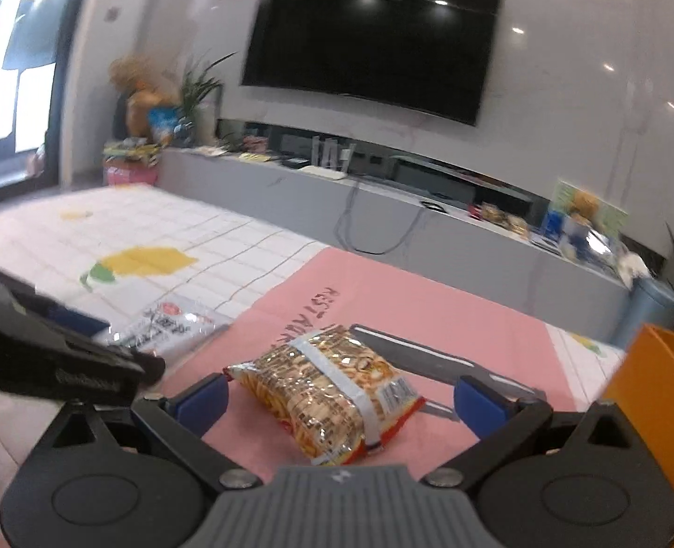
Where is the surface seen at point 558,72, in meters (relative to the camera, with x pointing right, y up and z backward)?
(0.954, 0.898, -1.105)

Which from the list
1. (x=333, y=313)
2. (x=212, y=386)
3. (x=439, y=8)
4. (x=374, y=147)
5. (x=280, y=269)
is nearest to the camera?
(x=212, y=386)

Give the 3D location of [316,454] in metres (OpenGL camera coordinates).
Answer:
(-0.010, -0.082, -0.144)

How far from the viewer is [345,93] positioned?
1.415 meters

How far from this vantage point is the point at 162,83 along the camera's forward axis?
72.28 inches

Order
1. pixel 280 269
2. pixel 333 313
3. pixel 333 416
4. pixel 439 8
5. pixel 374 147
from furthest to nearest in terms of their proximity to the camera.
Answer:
pixel 374 147, pixel 439 8, pixel 280 269, pixel 333 313, pixel 333 416

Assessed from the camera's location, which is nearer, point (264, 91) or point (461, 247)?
point (461, 247)

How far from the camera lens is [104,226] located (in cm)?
37.5

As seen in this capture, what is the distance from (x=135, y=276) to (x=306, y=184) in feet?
4.025

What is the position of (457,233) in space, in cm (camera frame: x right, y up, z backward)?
(46.5, 16.0, -129.1)

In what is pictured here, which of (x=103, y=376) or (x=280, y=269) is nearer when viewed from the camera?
(x=103, y=376)

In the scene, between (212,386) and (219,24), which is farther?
(219,24)

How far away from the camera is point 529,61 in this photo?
3.744ft

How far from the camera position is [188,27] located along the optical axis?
1.623 meters

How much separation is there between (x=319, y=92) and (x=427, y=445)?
1.680m

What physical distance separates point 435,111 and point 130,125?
5.596 ft

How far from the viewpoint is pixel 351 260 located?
1.351 feet

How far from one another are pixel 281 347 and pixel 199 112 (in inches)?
77.13

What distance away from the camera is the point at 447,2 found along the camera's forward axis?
110.1 centimetres

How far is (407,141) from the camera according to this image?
4.872 feet

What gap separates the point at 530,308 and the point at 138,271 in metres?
1.383

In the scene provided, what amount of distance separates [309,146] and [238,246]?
137.8cm

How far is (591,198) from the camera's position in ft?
3.976
